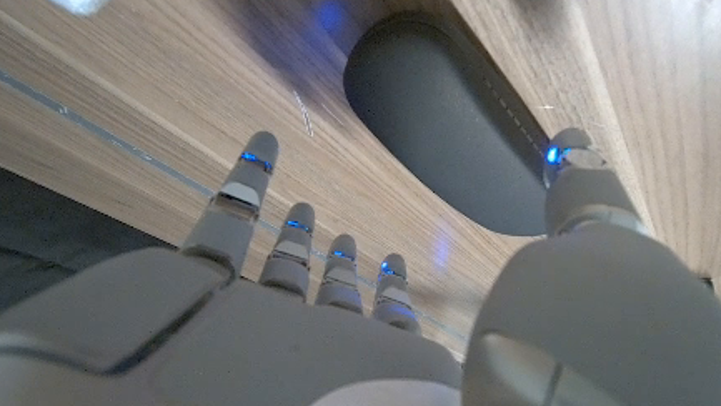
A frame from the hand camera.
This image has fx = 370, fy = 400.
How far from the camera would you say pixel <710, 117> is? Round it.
15 centimetres
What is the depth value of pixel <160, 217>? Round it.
51 centimetres
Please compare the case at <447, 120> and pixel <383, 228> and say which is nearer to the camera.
the case at <447, 120>
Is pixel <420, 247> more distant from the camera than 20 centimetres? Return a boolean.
true
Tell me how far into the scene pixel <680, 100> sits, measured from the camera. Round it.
15 centimetres
